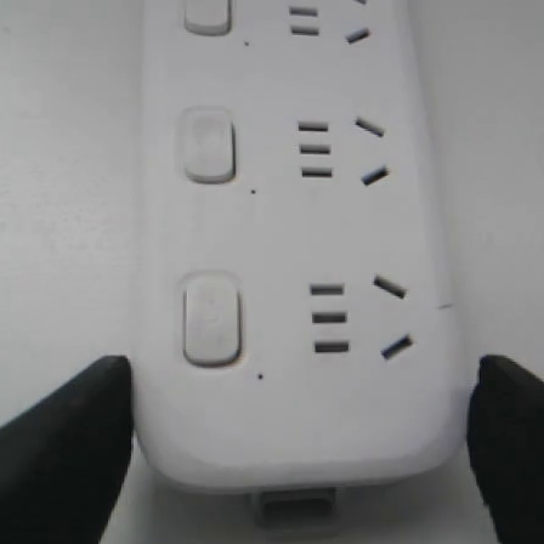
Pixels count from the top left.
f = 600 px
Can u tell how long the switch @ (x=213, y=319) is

About 0.019 m

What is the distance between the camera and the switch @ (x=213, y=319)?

About 0.124 m

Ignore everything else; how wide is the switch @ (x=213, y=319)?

About 0.012 m

